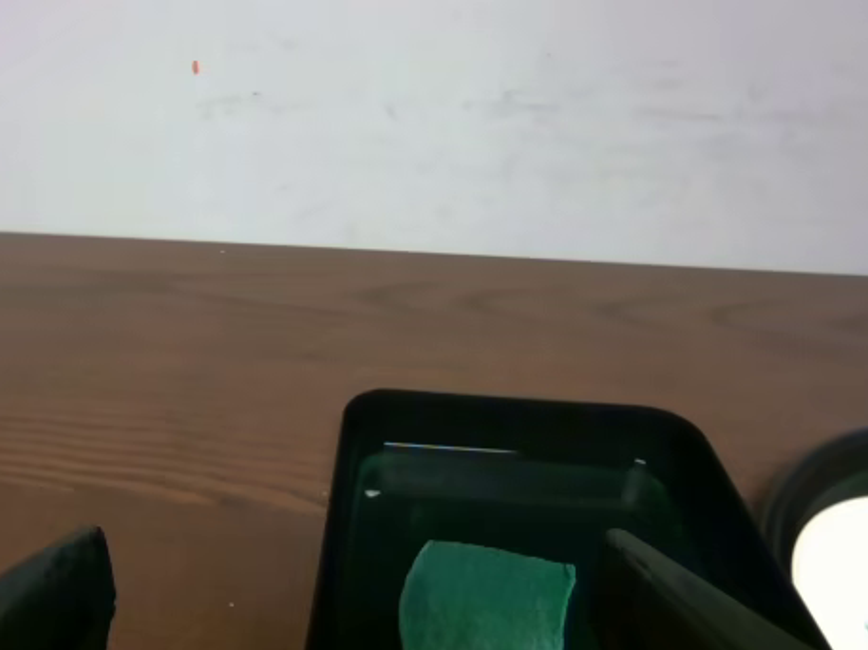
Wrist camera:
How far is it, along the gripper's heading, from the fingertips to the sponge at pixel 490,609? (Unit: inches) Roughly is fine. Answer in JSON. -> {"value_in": 4}
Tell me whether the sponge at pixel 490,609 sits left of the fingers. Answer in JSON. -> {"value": false}
